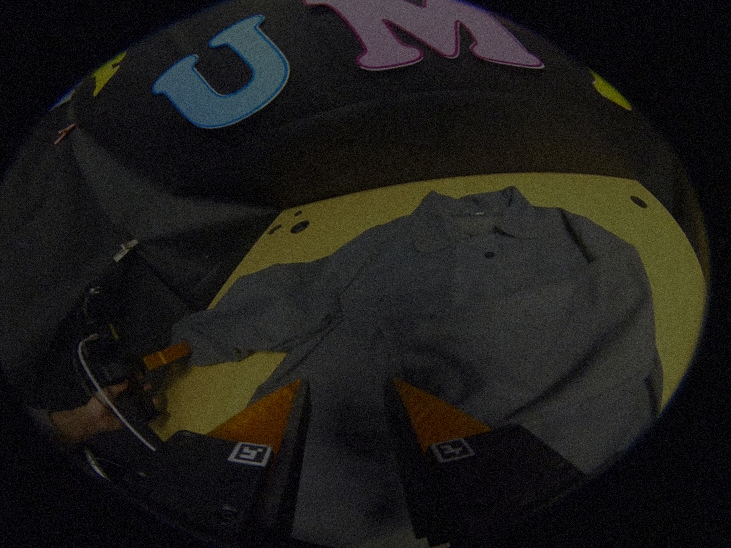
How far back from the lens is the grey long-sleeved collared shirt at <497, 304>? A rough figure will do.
252 mm
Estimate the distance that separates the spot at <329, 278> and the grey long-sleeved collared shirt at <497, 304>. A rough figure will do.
248 mm
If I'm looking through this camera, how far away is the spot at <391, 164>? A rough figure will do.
499 mm
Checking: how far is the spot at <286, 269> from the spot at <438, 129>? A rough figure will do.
425 mm
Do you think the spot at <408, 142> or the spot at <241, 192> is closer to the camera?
the spot at <408, 142>
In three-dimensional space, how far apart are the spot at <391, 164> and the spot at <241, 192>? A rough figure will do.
414 mm
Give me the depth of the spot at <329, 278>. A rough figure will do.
380 mm
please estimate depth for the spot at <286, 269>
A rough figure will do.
397 mm
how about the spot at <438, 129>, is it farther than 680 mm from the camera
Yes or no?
no
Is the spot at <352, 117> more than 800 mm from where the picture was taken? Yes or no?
no
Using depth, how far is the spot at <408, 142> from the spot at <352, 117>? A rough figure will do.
127 mm
